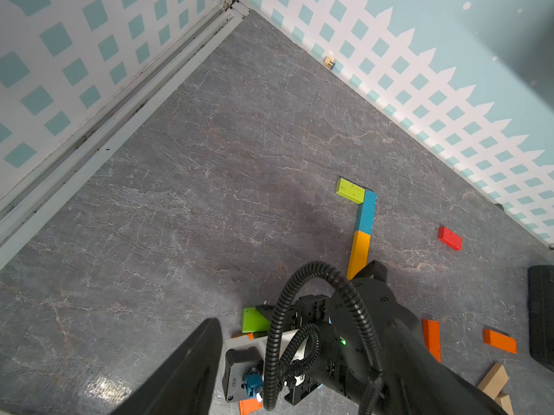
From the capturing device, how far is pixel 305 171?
1.507ft

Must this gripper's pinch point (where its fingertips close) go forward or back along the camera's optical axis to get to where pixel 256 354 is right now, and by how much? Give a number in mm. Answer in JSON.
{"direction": "forward", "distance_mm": 139}

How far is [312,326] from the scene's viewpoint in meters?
0.259

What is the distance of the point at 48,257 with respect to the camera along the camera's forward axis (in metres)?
0.320

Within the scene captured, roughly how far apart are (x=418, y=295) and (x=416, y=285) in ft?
0.064

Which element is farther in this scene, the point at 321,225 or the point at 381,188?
the point at 381,188

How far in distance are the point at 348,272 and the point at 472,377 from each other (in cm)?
34.8

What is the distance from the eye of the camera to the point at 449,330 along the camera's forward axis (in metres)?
0.461

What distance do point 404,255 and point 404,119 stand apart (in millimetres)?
354

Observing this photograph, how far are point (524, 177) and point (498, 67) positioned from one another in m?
0.337

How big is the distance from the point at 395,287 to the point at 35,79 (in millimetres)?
626

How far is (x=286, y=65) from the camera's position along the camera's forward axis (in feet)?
1.689

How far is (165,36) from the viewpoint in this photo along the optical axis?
0.457 m

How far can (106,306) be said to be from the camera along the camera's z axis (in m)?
0.322

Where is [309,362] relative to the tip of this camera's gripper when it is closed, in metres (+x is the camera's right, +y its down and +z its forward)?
(0.026, 0.110, 0.157)

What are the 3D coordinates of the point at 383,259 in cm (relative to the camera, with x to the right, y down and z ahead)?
(22.0, 10.0, 45.8)

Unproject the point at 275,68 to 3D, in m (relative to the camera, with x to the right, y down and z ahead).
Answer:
(-0.001, -0.286, 0.504)

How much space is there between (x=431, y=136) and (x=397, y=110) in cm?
12.3

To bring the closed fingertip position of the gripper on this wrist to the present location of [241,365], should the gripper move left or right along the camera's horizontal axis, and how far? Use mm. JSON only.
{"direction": "left", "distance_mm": 41}

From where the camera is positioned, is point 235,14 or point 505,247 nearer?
point 235,14

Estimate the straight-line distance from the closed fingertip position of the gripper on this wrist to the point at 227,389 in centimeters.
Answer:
16.9

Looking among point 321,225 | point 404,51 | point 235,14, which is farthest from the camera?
point 235,14

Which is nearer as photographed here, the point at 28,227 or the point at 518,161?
the point at 28,227

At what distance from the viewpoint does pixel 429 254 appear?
49.8 centimetres

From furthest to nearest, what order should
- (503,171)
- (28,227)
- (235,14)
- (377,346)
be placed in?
(503,171) → (235,14) → (28,227) → (377,346)

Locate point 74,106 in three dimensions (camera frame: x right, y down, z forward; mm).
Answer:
(-299, -141, 376)

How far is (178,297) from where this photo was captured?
13.62 inches
